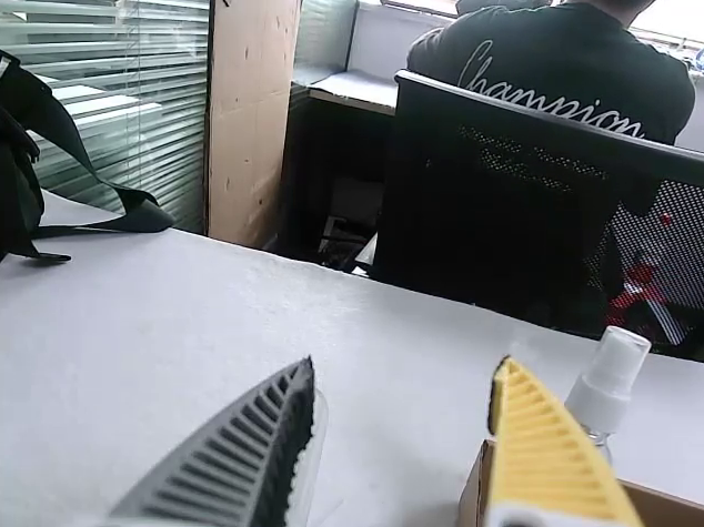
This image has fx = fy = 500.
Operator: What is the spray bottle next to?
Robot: A cardboard box
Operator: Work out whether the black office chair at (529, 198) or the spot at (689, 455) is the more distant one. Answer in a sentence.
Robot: Seen from the camera, of the black office chair at (529, 198) and the spot at (689, 455) the further one is the black office chair at (529, 198).
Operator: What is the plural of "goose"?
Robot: Geese
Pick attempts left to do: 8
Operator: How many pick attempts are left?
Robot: There are 8 pick attempts left.
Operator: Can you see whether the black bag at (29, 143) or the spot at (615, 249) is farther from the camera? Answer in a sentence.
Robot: Of the black bag at (29, 143) and the spot at (615, 249), the one with the larger depth is the spot at (615, 249).
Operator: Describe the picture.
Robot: A gripper with one grey and one yellow finger is over a white table, with a person in a dark shirt sitting beyond it, facing away.
